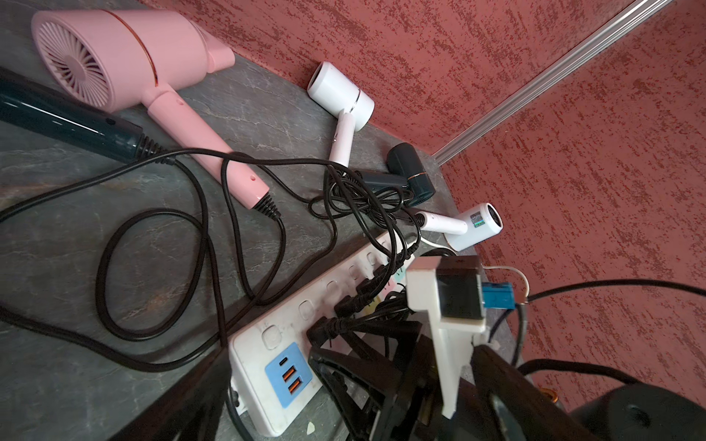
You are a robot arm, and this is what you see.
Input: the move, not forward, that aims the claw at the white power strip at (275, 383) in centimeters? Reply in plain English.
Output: 5.9 centimeters left and 11.1 centimeters down to line up with the white power strip.
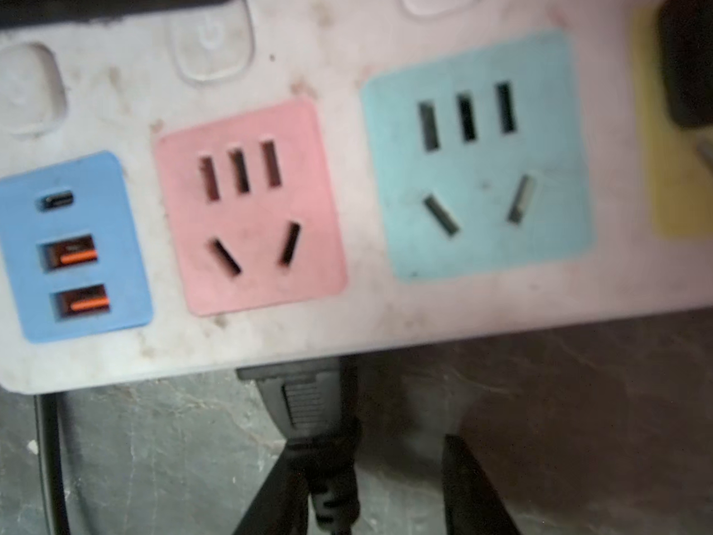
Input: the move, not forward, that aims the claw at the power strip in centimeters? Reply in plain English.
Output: 0.1 centimeters left and 7.2 centimeters up to line up with the power strip.
